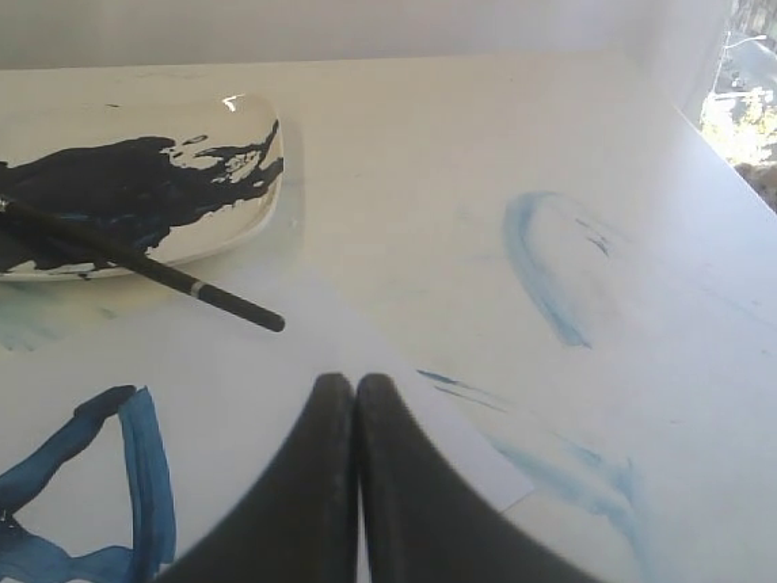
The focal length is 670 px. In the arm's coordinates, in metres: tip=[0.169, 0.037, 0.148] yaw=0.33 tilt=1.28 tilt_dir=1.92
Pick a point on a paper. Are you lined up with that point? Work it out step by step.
Paper: at (227, 381)
Where the gripper would land, going straight down: below the image
Error right in the image ≈ -0.060 m
Error up in the image ≈ 0.146 m
Image right, in the arm's axes = (cos(yaw), sin(yaw)) = (cos(0.33), sin(0.33)) = (0.946, 0.324)
Image up, in the arm's axes = (-sin(yaw), cos(yaw)) = (-0.324, 0.946)
Move = error right × image right + error up × image up = -0.060 × (0.946, 0.324) + 0.146 × (-0.324, 0.946) = (-0.104, 0.119) m
New position = tip + move = (0.169, 0.037) + (-0.104, 0.119) = (0.065, 0.156) m
Distance to move = √((-0.104)² + 0.119²) = 0.158 m
Lined up (within 0.02 m)? 0.158 ≥ 0.02, so no
